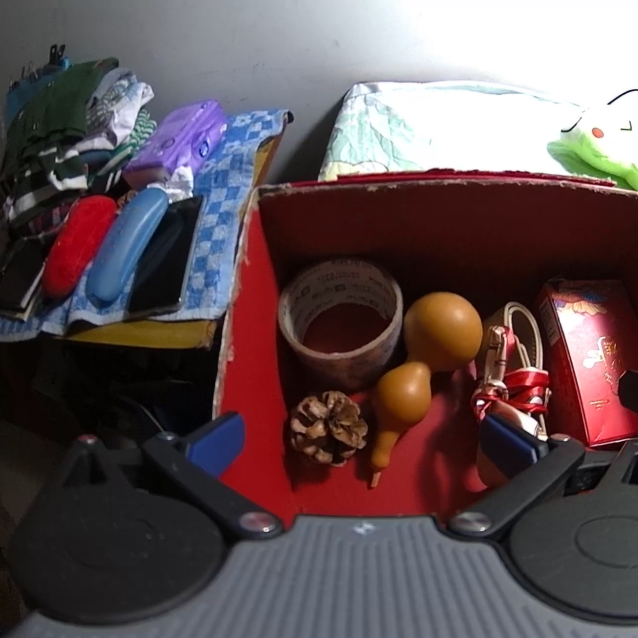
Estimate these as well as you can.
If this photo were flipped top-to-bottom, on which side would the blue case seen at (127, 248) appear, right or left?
Left
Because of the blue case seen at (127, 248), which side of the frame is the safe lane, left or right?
Right
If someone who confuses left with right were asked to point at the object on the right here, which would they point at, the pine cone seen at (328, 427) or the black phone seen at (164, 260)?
The black phone
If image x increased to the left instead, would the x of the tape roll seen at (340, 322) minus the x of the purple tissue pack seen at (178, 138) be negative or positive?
Negative
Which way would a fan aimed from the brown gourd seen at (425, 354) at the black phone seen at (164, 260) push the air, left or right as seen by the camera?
Left
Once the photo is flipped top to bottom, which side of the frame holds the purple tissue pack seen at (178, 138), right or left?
Left
